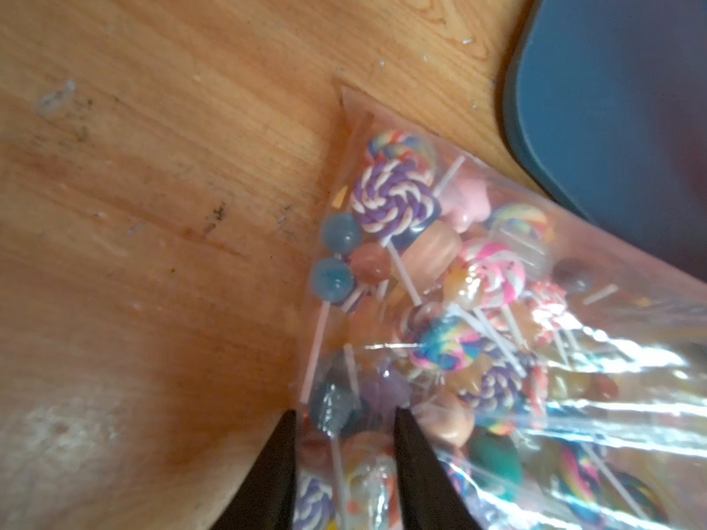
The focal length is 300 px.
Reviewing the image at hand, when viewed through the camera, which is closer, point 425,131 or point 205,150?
point 205,150

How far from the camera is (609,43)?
18.2 centimetres

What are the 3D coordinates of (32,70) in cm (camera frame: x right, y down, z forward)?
(-8.5, -4.8, 7.4)

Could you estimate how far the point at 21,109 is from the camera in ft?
0.240

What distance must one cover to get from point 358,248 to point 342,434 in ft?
0.182

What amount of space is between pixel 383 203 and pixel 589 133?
0.511ft

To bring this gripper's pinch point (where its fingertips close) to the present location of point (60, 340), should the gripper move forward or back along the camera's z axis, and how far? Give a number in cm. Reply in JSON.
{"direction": "back", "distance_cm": 1.8}

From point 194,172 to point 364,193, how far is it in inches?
2.14

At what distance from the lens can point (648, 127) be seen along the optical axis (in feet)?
0.666

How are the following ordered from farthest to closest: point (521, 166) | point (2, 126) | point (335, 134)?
point (521, 166), point (335, 134), point (2, 126)

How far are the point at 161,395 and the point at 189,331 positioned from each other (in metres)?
0.019

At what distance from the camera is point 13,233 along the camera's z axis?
0.240 ft

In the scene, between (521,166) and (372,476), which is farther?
(521,166)

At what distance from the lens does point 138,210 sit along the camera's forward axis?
0.279 ft

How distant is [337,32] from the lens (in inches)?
4.37

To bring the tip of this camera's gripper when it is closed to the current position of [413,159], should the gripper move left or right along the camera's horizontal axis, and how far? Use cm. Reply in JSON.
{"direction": "right", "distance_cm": 2.4}

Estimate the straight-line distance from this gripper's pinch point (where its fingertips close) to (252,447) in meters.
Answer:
0.033

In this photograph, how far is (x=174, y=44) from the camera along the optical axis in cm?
8.8

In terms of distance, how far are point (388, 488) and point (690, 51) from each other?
35.3 cm

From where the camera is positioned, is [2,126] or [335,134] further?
[335,134]

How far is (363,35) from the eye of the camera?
0.380 ft

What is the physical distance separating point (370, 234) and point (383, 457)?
6.7 cm

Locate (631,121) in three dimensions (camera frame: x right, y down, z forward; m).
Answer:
(0.178, -0.086, 0.194)

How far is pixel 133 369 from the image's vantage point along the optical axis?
0.085 meters

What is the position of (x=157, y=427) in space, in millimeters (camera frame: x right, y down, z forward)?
(-59, 46, 89)

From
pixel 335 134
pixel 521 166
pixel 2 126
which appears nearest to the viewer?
pixel 2 126

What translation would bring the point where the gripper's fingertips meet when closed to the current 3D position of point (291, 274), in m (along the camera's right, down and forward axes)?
(-0.019, -0.045, 0.009)
